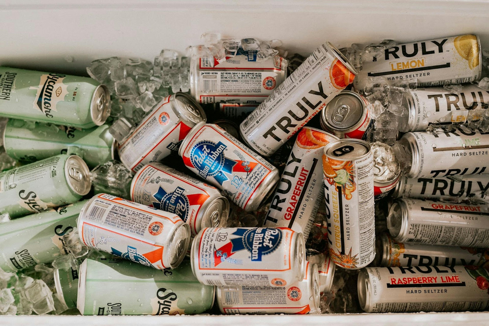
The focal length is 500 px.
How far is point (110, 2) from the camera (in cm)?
59.1
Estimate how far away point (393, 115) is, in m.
0.624
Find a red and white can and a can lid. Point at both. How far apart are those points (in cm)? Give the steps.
Red and white can: at (248, 256), depth ≈ 52.1 cm
Can lid: at (343, 111), depth ≈ 61.4 cm
Difference in the image plane ≈ 19.8 cm
Depth difference = 61.4 − 52.1 = 9.3 cm
Straight-line distance = √(difference in the image plane² + depth difference²) = √(19.8² + 9.3²) = 21.9 cm
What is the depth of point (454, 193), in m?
0.633
